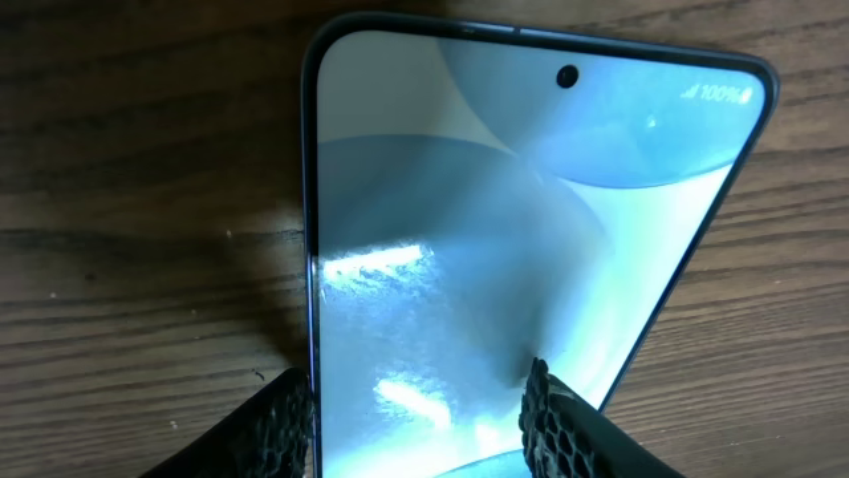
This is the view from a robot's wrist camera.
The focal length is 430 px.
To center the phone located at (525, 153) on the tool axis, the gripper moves 1.7 centimeters right and 5.4 centimeters up.
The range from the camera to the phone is 6.9 centimeters.
